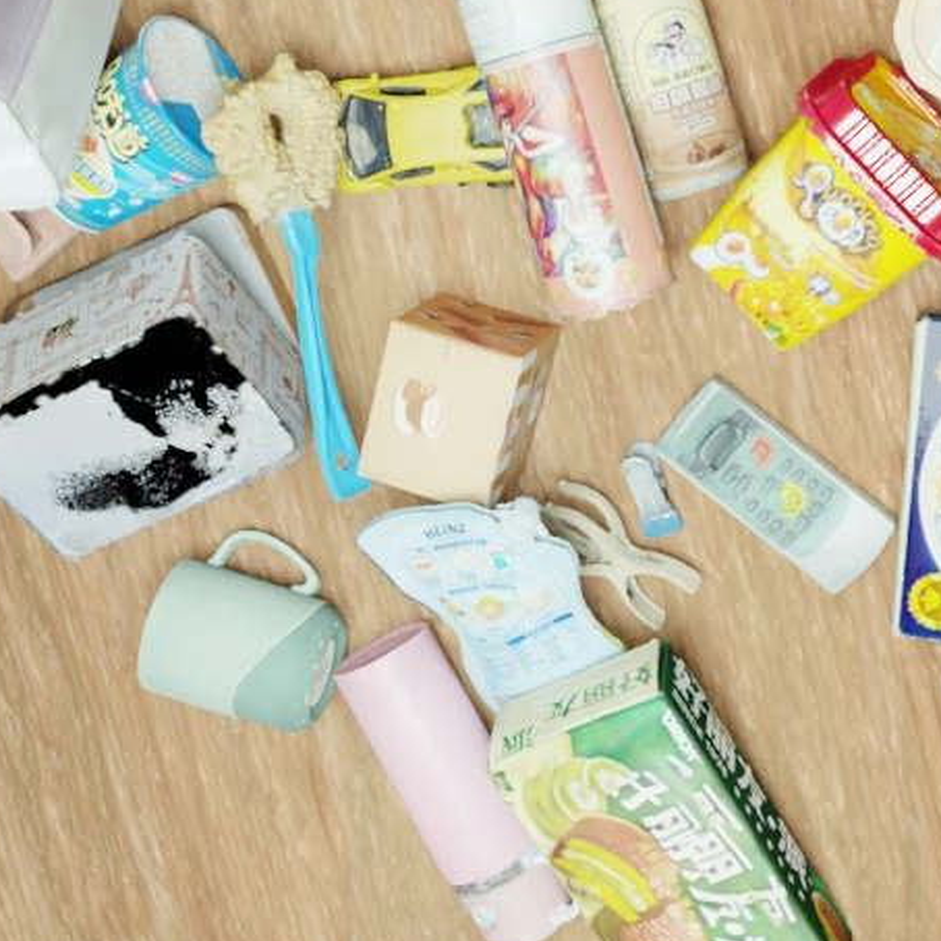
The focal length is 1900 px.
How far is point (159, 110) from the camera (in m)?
1.043
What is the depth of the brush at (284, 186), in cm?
106.5
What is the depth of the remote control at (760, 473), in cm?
107.0
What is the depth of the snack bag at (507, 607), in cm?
107.2
